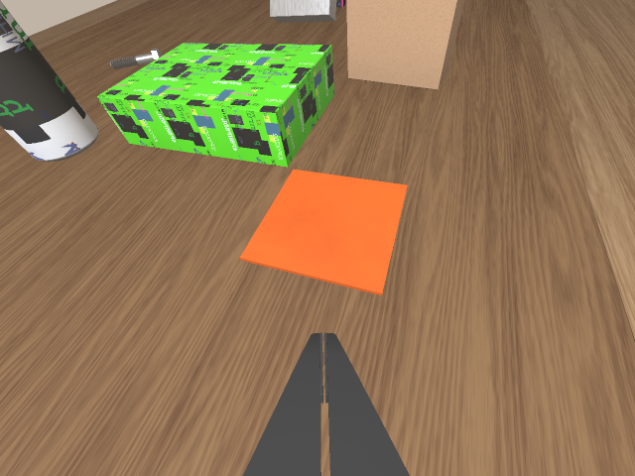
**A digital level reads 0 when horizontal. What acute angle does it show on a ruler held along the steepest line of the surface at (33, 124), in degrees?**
90

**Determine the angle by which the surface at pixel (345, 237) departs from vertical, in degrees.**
90

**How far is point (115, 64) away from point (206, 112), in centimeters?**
33.0

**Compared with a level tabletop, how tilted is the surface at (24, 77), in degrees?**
90

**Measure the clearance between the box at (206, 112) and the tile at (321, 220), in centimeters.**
0.8

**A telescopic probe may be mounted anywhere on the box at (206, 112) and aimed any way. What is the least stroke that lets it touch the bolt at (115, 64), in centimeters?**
12.6

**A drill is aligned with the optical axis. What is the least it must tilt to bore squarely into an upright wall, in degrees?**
51

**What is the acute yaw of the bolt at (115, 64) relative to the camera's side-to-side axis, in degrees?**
11

